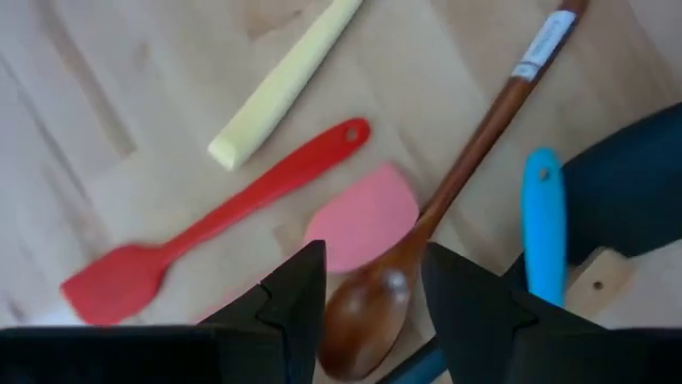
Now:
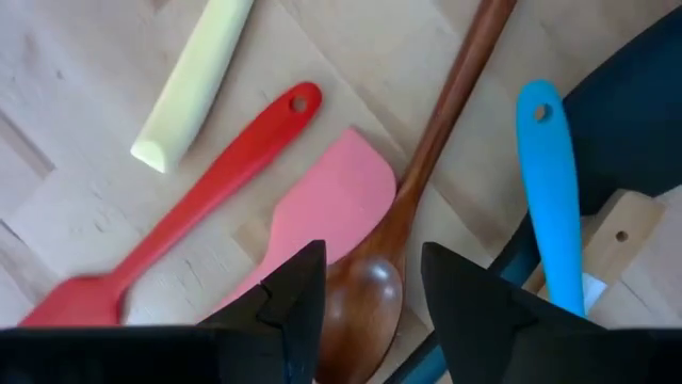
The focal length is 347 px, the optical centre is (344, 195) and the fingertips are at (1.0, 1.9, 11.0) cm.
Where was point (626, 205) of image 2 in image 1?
[603, 261]
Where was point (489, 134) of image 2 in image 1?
[500, 185]
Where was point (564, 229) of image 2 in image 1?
[551, 270]
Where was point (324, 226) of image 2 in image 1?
[352, 237]
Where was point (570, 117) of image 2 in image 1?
[567, 181]
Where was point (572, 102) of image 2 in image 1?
[571, 169]
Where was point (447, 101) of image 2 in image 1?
[469, 153]
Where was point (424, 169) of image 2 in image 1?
[443, 205]
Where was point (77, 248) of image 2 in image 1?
[137, 220]
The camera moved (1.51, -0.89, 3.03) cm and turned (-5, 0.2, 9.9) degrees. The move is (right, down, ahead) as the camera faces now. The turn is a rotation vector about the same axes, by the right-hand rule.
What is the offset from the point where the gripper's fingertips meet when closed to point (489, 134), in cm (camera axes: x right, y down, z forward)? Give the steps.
Match in image 1: (500, 185)
Lens distortion: small
Corrected for the turn = (500, 185) rotated by (5, -0.2, -9.9) degrees = (493, 128)
Shift in y = 128 − 134 = -6 px, too small to triangulate
Depth by eye ≈ 14.3 cm
Right of the camera = (x − centre x) × depth / focal length = (489 − 344) × 14.3 / 347 = 6.0 cm
Down from the camera = (y − centre y) × depth / focal length = (134 − 195) × 14.3 / 347 = -2.5 cm
From the fingertips = (right, down, depth) − fingertips = (6.0, -2.5, 14.3) − (1.0, 1.9, 11.0) = (5.0, -4.4, 3.3) cm
Between the fingers? no
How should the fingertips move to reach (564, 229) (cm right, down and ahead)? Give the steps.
Match in image 1: (551, 270)
Lens distortion: small
Corrected for the turn = (551, 270) rotated by (5, -0.2, -9.9) degrees = (554, 203)
Shift in y = 203 − 229 = -26 px
Pixels from centre = 203 − 195 = 8 px
Depth = (focal length × move down − pixels from centre × move ahead) / shift = (347 × (-0.89) − 8 × 3.03) / (-26) = (-308.83 − 24.24) / (-26) = -333.07 / (-26) = 12.8 cm
Right of the camera = (x − centre x) × depth / focal length = (564 − 344) × 12.8 / 347 = 8.1 cm
Down from the camera = (y − centre y) × depth / focal length = (229 − 195) × 12.8 / 347 = 1.3 cm
From the fingertips = (right, down, depth) − fingertips = (8.1, 1.3, 12.8) − (1.0, 1.9, 11.0) = (7.1, -0.6, 1.8) cm
Between the fingers? no
